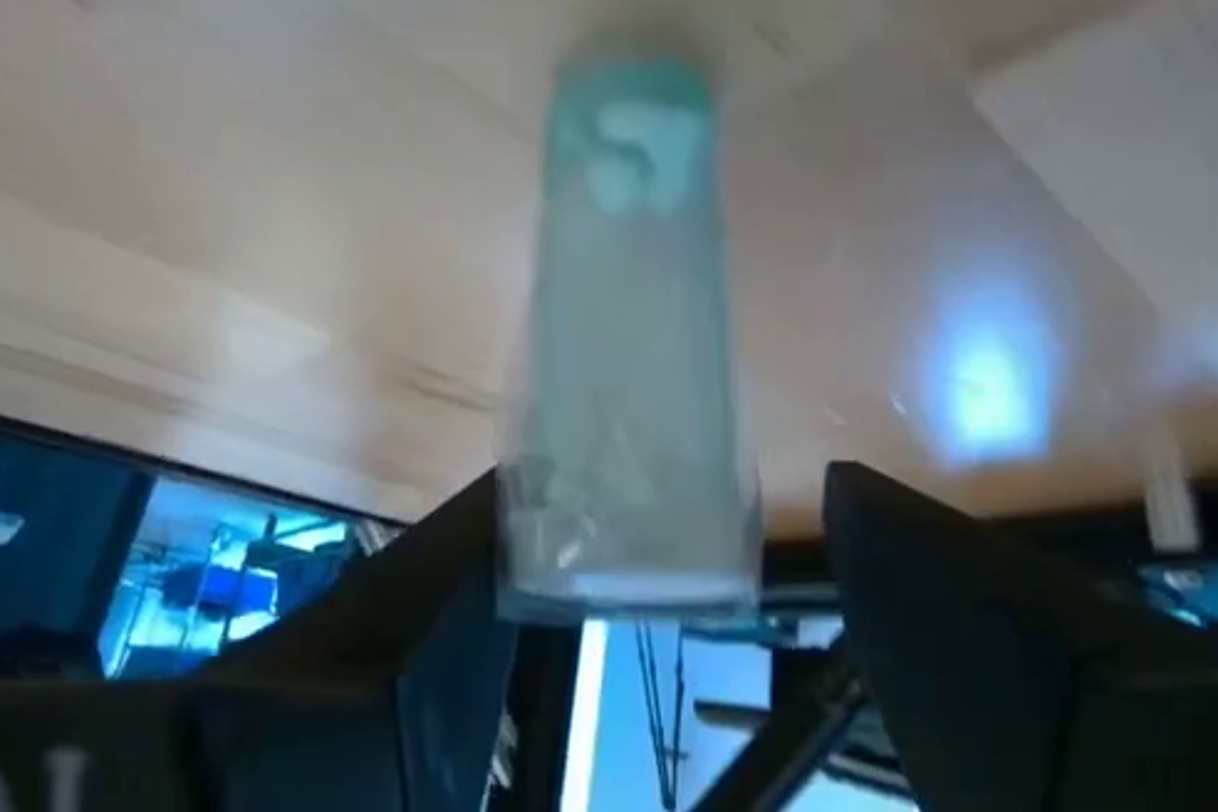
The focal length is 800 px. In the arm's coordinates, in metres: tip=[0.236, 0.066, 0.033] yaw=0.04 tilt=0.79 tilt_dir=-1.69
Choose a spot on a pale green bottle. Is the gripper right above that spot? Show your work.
Pale green bottle: at (630, 318)
Spot straight below the gripper: (722, 217)
Gap right in the picture ~ -0.010 m
Gap up in the picture ~ 0.023 m, ignoring height (the point only appears below the landing spot because of the viewpoint)
Picture right, in the arm's axes = (cos(yaw), sin(yaw)) = (cos(0.04), sin(0.04)) = (0.999, 0.040)
Picture up, in the arm's axes = (-sin(yaw), cos(yaw)) = (-0.040, 0.999)
Move = gap right * picture right + gap up * picture up = -0.010 * (0.999, 0.040) + 0.023 * (-0.040, 0.999) = (-0.011, 0.023) m
New position = tip + move = (0.236, 0.066) + (-0.011, 0.023) = (0.225, 0.089) m
Length of the move = sqrt((-0.011)**2 + 0.023**2) = 0.025 m
Lined up (within 0.02 m)? 0.025 >= 0.02, so no
